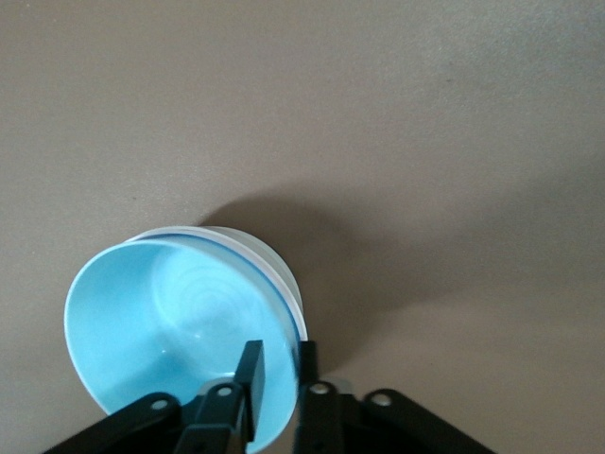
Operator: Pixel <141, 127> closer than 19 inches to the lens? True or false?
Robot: true
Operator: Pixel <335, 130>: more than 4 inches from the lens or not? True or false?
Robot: true
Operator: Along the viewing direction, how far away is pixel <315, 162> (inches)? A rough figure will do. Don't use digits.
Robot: eight inches
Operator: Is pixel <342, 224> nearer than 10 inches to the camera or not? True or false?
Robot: true
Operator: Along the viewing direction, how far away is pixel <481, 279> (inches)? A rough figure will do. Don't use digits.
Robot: eight inches
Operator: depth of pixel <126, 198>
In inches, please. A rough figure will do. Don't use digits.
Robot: nine inches
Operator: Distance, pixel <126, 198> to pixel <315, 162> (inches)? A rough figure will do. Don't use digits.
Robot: five inches
